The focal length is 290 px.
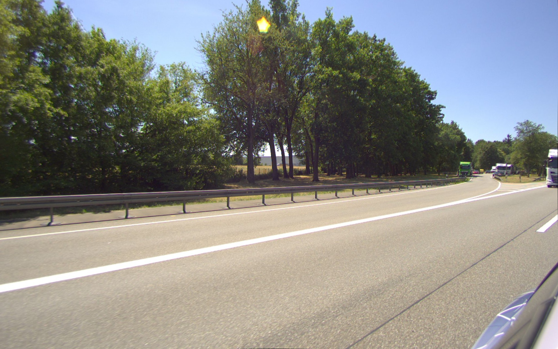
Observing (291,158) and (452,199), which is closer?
(452,199)

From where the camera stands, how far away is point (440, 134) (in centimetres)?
6065

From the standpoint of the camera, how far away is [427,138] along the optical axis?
57.3m

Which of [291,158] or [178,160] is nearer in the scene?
[178,160]

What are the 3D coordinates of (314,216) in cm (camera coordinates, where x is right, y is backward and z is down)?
(128, -956, 143)

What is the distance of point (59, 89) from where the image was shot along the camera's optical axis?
1201cm

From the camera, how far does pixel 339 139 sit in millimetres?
34563

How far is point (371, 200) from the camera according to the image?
14827 millimetres

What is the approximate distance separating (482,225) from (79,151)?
15.8m

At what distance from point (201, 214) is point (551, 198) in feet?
61.7

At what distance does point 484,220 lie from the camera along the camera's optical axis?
29.3 ft

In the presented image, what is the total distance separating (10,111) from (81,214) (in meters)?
4.89

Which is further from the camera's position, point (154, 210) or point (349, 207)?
point (349, 207)

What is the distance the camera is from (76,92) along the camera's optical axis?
12.8 metres

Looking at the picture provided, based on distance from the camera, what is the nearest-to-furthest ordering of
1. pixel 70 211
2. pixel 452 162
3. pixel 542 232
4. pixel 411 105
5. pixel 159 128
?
pixel 542 232 → pixel 70 211 → pixel 159 128 → pixel 411 105 → pixel 452 162

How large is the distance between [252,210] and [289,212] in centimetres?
155

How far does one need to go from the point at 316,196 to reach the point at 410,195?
20.6ft

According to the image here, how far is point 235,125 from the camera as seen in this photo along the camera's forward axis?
33967 millimetres

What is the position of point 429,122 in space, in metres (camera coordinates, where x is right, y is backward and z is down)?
(32.32, -60.24, -9.86)

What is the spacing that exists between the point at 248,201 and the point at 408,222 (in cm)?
800

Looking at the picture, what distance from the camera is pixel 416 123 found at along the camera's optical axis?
54.4 metres

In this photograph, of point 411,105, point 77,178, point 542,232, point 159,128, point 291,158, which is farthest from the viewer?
point 411,105

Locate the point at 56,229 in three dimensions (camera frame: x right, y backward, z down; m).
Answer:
(-5.53, -7.29, 1.41)
